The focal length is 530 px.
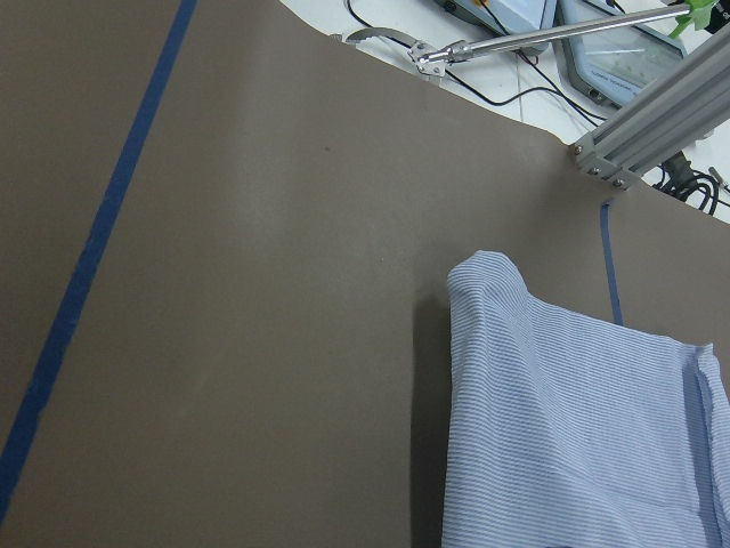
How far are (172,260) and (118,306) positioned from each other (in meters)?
0.039

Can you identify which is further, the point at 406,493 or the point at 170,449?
the point at 406,493

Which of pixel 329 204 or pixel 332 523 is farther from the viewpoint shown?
pixel 329 204

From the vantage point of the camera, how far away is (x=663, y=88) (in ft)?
1.436

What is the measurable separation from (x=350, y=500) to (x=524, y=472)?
0.112m

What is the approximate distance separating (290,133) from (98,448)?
0.771ft

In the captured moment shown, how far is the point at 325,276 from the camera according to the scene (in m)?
0.342

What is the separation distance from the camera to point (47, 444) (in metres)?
0.240

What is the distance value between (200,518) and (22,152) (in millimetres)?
217

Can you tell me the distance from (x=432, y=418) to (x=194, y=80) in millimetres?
274

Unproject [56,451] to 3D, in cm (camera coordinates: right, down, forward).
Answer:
(-14.1, 7.9, 24.1)

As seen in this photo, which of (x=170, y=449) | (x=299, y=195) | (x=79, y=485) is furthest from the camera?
(x=299, y=195)

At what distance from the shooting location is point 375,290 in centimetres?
35.4

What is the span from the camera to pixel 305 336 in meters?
0.318

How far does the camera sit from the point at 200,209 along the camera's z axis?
322 millimetres

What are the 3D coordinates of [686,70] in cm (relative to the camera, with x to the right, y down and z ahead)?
(25.5, -16.4, 41.9)

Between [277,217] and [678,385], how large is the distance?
0.358 meters

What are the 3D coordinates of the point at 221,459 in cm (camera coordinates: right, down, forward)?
(-7.3, 9.3, 27.0)

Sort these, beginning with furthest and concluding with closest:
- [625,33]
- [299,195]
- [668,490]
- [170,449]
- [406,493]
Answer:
[625,33] > [668,490] > [299,195] > [406,493] > [170,449]

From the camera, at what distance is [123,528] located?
0.240m

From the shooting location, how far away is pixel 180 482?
0.257 meters

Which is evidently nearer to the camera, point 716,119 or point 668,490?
point 668,490

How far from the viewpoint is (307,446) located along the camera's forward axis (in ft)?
0.956
